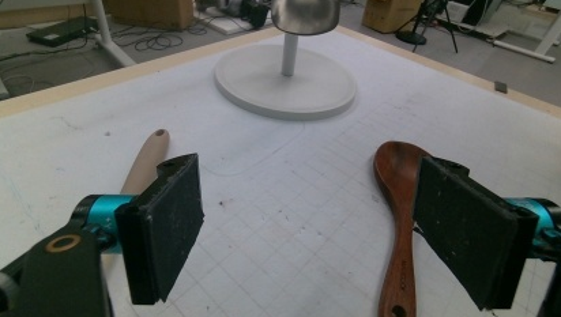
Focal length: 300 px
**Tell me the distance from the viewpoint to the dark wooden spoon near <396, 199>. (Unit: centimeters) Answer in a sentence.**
The dark wooden spoon near <396, 199> is at a depth of 27.1 cm.

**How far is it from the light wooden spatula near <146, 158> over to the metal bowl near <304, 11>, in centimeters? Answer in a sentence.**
A straight line from the light wooden spatula near <146, 158> to the metal bowl near <304, 11> would be 24.1 cm long.

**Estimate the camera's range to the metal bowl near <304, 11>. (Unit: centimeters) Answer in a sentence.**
The estimated depth of the metal bowl near <304, 11> from the camera is 34.3 cm.

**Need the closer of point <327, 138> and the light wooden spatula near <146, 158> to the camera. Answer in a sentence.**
Of the light wooden spatula near <146, 158> and point <327, 138>, the one nearer the lens is the light wooden spatula near <146, 158>.

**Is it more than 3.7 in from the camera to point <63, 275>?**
no

